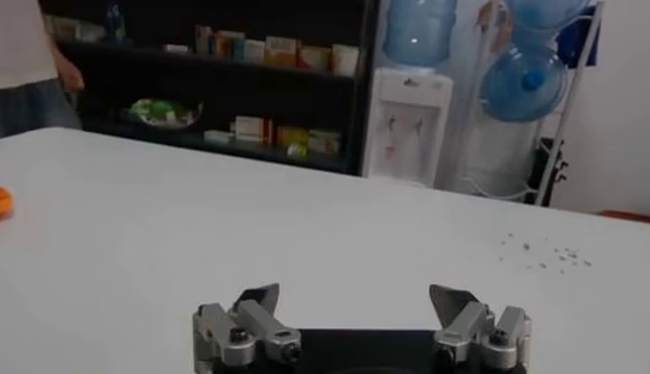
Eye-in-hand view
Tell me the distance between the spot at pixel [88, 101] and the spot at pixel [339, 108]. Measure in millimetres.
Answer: About 1342 millimetres
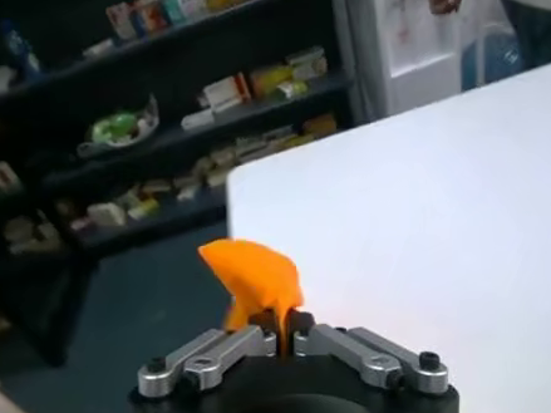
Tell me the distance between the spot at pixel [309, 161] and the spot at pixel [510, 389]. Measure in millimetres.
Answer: About 380 millimetres
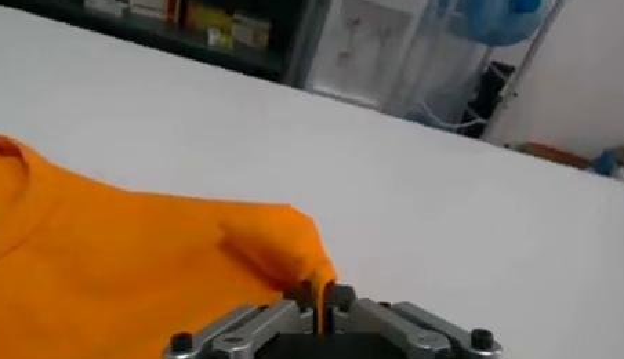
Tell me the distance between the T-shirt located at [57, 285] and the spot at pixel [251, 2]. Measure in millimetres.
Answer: About 1644 millimetres
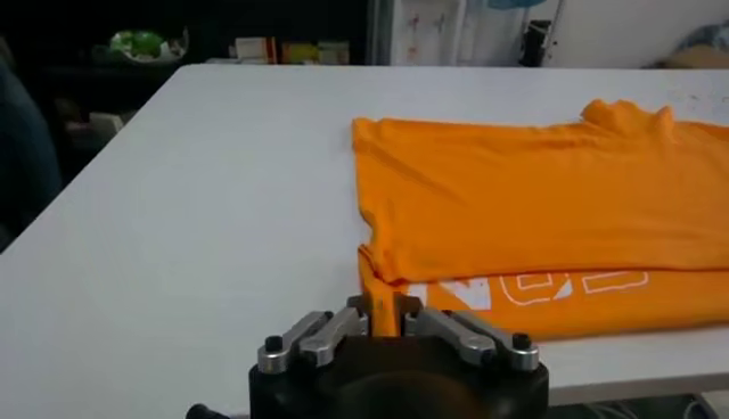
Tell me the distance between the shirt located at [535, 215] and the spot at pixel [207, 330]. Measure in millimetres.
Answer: About 288 millimetres
